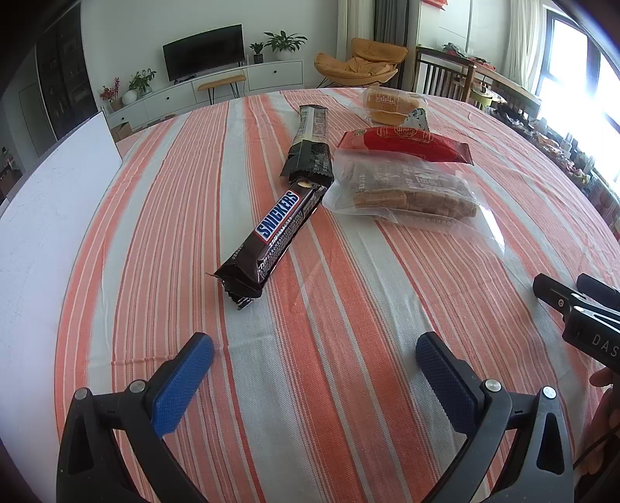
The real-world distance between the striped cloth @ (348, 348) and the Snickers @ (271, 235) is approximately 7.2 cm.
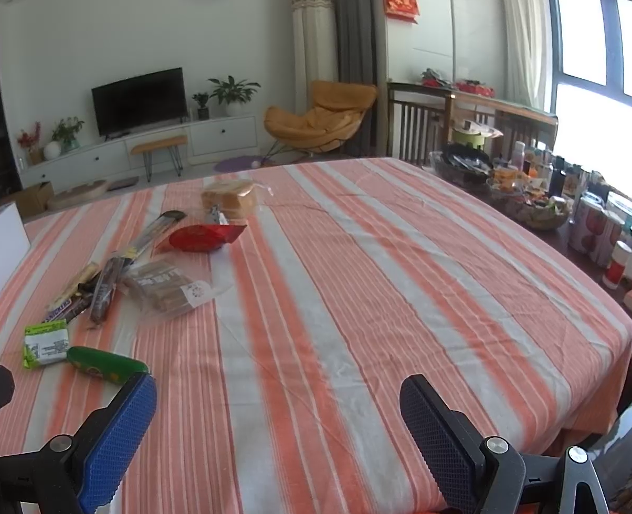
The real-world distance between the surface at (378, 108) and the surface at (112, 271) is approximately 258.1 cm.
